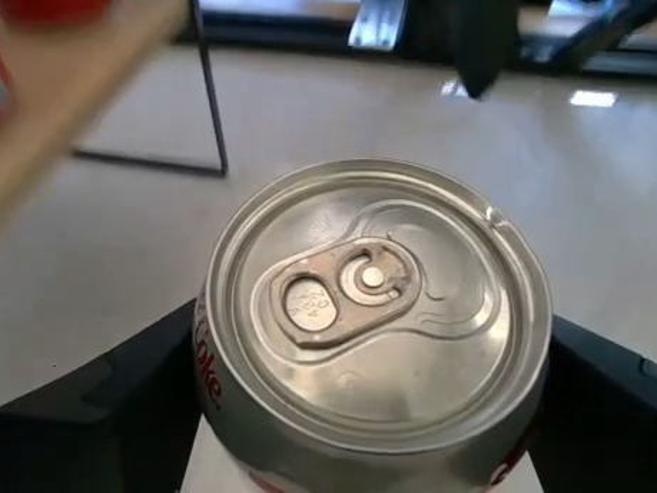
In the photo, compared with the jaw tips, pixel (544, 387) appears lower.
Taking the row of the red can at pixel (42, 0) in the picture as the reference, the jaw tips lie below it.
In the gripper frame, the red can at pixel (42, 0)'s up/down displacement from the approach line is 0.089 m up.
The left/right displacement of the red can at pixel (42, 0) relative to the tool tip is 0.133 m left.
